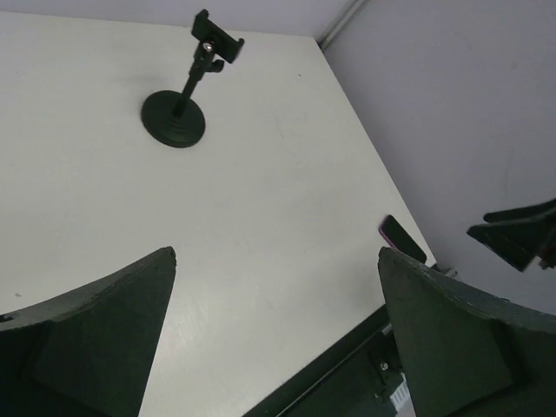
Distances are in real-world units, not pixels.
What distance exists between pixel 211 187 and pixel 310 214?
212mm

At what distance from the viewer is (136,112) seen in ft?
1.854

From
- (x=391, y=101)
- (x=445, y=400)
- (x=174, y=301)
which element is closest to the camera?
(x=445, y=400)

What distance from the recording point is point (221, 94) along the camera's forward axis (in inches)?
26.83

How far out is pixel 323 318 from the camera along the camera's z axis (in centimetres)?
61.6

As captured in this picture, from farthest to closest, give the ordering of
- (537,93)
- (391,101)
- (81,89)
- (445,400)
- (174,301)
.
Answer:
(391,101)
(537,93)
(81,89)
(174,301)
(445,400)

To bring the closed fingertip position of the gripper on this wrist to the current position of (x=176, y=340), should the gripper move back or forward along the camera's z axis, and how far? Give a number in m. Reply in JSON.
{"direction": "forward", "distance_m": 0.322}

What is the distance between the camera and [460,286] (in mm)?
98

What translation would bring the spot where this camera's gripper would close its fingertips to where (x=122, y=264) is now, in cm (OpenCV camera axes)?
(-21.6, 5.3, 31.9)

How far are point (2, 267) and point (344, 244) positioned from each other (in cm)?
55.8

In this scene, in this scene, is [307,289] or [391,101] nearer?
[307,289]

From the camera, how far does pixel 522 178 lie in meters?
0.729

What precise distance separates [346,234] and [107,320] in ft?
2.168

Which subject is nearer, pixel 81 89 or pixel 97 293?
pixel 97 293

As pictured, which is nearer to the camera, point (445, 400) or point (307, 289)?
point (445, 400)

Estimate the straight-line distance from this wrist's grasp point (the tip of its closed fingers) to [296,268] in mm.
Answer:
482

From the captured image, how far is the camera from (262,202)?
63.8cm

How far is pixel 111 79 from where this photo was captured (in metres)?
0.562

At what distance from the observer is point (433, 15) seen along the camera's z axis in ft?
2.542

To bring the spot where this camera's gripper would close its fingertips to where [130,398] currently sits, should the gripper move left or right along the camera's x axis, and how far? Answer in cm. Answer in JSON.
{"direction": "left", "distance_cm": 4.5}

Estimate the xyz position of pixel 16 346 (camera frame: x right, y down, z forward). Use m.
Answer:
(-0.047, 0.023, 0.060)

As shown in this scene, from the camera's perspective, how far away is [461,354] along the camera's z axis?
8.1 cm

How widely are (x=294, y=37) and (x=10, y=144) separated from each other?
2.312ft

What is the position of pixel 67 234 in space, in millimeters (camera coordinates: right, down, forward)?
(-281, 27, 446)

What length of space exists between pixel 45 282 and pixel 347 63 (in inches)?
35.17

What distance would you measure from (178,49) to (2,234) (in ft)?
1.483

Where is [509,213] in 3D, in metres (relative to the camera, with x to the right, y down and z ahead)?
(0.333, -0.001, 0.489)
